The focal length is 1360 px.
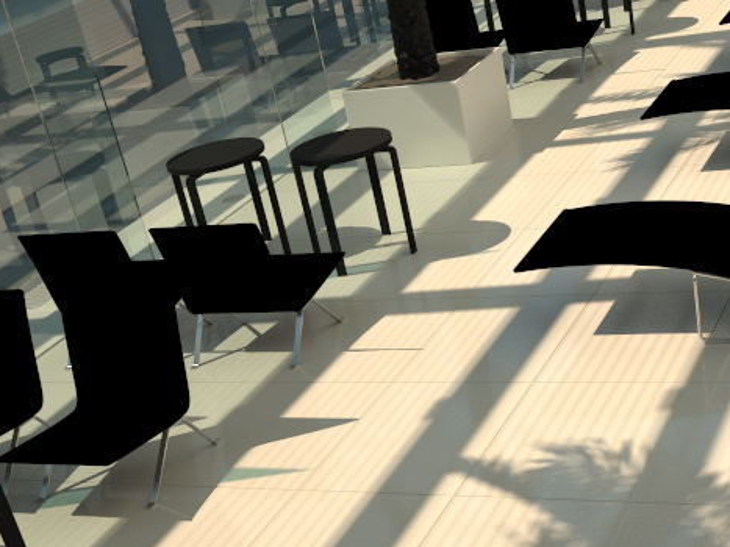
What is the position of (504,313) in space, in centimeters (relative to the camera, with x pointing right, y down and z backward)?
(81, 23, -800)

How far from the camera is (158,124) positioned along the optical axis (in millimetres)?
10274

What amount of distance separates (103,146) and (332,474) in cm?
337

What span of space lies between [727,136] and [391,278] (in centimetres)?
304

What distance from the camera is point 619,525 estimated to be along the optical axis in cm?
557

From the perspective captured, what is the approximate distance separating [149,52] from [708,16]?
6368mm

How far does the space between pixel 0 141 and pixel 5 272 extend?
0.79 m

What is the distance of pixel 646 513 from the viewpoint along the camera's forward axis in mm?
5618

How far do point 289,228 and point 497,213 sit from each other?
163cm

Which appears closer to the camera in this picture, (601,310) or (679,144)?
(601,310)

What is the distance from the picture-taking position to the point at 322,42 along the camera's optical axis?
12.5 m

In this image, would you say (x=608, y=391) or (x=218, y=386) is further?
(x=218, y=386)

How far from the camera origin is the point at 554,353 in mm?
7327

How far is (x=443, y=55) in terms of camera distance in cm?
1180

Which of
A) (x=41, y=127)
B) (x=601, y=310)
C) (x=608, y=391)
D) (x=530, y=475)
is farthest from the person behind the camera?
(x=41, y=127)

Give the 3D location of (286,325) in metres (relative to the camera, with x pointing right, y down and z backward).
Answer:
(-0.48, 0.33, -8.55)

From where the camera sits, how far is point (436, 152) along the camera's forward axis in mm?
11063

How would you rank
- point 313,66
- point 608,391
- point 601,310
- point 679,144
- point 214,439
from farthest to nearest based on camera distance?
point 313,66 → point 679,144 → point 601,310 → point 214,439 → point 608,391

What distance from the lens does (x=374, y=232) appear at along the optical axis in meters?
9.90

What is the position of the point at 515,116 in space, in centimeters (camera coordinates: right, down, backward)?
(130, -132, -1204)

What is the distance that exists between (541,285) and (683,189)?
1667mm

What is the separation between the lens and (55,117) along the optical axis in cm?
912

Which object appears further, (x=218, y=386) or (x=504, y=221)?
(x=504, y=221)
